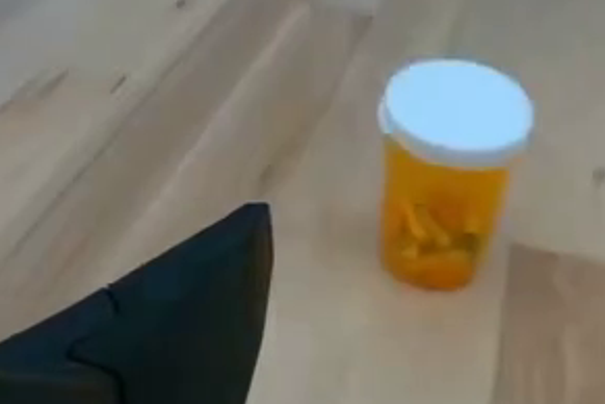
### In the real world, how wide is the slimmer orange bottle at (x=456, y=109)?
3.8 cm

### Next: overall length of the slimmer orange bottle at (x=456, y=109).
7.7 cm

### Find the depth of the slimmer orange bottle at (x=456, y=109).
20.1 cm

